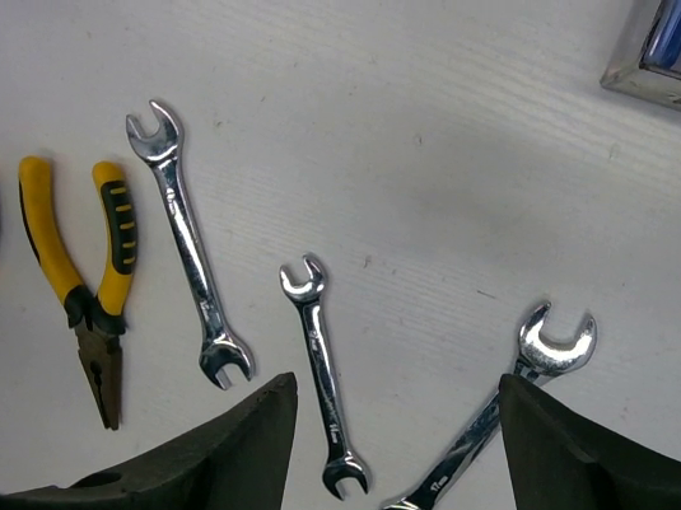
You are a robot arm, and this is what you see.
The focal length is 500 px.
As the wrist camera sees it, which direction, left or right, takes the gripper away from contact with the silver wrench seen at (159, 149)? Right
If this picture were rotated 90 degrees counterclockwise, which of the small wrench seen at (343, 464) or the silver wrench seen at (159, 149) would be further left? The silver wrench
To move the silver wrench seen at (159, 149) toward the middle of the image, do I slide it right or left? Right
